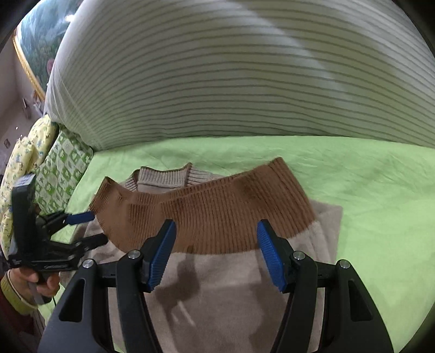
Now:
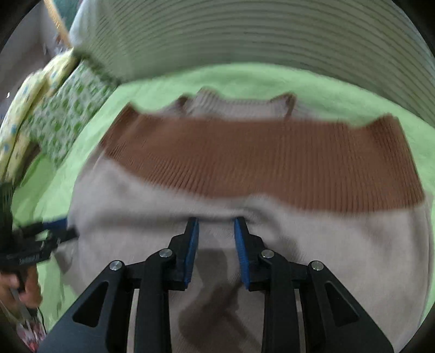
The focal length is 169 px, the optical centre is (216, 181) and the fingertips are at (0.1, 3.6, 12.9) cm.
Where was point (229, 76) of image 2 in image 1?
[159, 153]
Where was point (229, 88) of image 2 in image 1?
[161, 162]
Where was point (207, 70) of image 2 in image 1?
[146, 147]
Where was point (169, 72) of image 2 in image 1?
[126, 146]
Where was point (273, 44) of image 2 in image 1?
[181, 123]
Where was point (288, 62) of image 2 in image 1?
[195, 132]
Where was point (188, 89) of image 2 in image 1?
[138, 164]
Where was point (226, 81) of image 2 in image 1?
[158, 156]
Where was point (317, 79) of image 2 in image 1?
[213, 144]
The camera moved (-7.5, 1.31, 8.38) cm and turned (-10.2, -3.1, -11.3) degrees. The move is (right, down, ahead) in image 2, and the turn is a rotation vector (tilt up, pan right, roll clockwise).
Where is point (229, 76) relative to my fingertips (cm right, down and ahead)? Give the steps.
Same point in image 1: (159, 153)
Lens distortion: too large to triangulate
Depth ≈ 16.7 cm
Right of the camera ≈ 1.4 cm
Down from the camera ≈ -12.1 cm
Offset = (right, down, depth) − fingertips = (1.4, -12.1, 16.7) − (0.1, 3.6, 12.9) = (1.3, -15.7, 3.8) cm
Would closing now pinch that exact spot? no
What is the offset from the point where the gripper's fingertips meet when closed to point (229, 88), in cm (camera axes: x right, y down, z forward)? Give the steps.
Same point in image 1: (161, 162)
Lens distortion: too large to triangulate
Depth ≈ 16.7 cm
Right of the camera ≈ 1.4 cm
Down from the camera ≈ -10.3 cm
Offset = (right, down, depth) − fingertips = (1.4, -10.3, 16.7) − (0.1, 3.6, 12.9) = (1.3, -13.9, 3.8) cm
Would closing now pinch that exact spot? no
